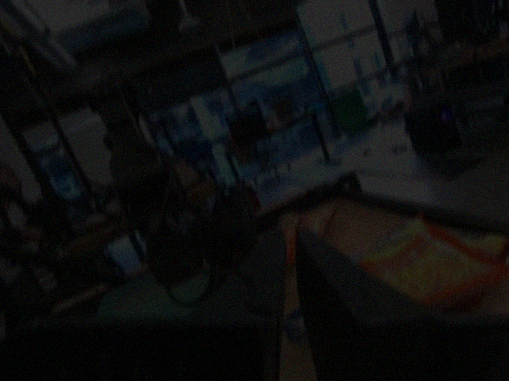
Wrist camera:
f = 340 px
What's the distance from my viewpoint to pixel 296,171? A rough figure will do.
3.7 meters
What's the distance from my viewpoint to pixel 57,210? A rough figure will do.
1.6 meters
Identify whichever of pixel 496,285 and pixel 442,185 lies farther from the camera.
pixel 442,185
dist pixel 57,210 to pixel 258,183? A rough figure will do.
2.4 meters
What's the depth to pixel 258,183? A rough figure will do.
3.8 meters
